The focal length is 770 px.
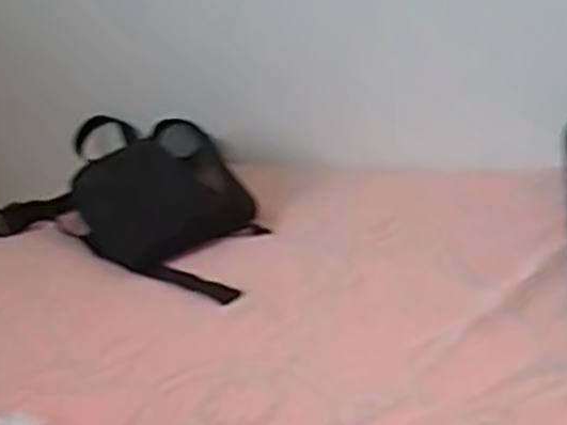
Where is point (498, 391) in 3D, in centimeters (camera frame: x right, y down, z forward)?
(14.3, 11.9, 51.9)

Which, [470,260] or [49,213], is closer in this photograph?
[470,260]

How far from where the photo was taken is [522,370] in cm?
53.9

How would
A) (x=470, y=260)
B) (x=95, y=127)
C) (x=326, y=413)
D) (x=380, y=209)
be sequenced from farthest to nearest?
(x=95, y=127), (x=380, y=209), (x=470, y=260), (x=326, y=413)

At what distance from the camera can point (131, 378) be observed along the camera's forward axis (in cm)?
55.7

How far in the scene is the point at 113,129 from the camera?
0.958 metres

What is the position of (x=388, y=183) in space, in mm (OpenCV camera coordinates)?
(112, -31, 831)

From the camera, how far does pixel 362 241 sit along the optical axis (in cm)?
73.5

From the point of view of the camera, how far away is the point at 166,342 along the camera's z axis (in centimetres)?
60.0

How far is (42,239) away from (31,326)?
16.7cm

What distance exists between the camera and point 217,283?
0.677 m

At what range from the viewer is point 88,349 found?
0.592 m

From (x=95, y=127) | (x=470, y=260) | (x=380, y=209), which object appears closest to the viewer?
(x=470, y=260)

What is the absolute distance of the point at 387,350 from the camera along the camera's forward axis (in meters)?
0.574

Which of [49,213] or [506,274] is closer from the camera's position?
[506,274]

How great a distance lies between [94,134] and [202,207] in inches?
11.86

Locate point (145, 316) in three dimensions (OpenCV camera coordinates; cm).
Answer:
(-11.3, 8.6, 63.4)

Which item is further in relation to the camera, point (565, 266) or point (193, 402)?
point (565, 266)

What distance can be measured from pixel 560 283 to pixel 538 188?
142 millimetres

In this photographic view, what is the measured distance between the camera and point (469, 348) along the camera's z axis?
1.864 ft

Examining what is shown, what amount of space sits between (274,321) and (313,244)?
0.145 meters

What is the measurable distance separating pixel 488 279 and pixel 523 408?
167 mm

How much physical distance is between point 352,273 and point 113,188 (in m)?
0.278
